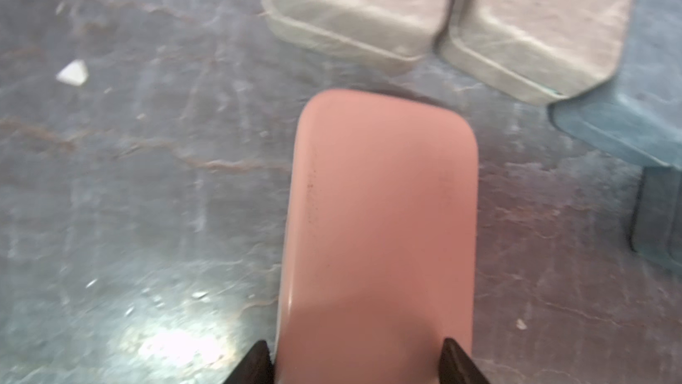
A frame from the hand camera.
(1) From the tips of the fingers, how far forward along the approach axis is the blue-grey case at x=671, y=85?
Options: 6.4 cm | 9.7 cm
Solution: 6.4 cm
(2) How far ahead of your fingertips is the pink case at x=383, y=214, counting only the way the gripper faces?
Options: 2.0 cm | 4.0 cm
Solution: 2.0 cm
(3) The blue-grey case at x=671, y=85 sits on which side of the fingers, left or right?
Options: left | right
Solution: right
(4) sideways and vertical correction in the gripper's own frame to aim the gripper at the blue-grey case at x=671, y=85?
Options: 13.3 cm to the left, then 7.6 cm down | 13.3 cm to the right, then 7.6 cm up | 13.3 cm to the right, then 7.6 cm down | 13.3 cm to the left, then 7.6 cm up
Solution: 13.3 cm to the right, then 7.6 cm up
